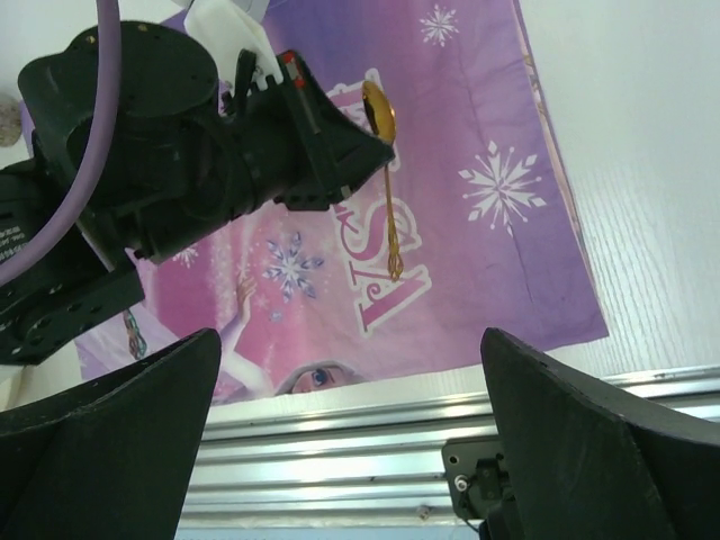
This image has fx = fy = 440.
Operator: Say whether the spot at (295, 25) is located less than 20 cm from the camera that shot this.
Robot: no
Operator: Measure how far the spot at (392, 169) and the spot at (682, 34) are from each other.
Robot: 23.3 cm or so.
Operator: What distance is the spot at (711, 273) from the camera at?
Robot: Looks like 32.0 cm.
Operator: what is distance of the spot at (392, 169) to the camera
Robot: Depth: 39.0 cm.
